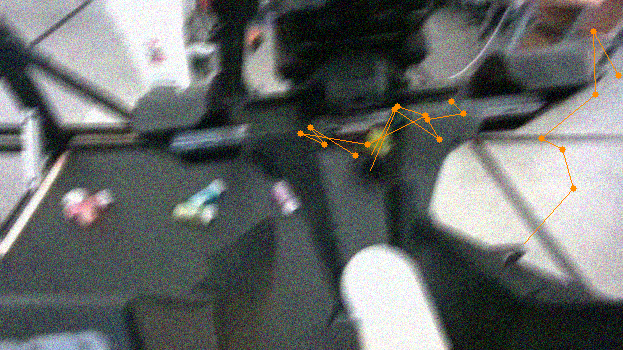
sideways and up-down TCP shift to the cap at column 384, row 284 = Right 0.014 m and down 0.016 m.
